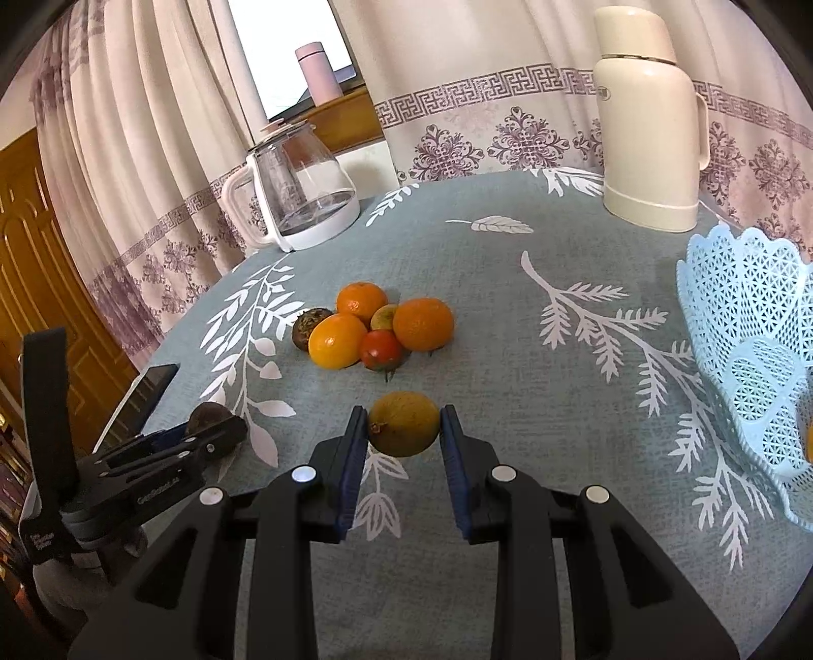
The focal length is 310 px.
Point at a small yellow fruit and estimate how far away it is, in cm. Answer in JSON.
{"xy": [405, 420], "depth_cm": 10.9}
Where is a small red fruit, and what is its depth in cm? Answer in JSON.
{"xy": [382, 354], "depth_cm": 19.9}
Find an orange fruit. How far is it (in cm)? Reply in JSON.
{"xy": [421, 322], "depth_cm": 19.4}
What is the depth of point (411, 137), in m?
0.468
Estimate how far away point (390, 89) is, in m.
0.406
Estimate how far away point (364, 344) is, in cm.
20.6
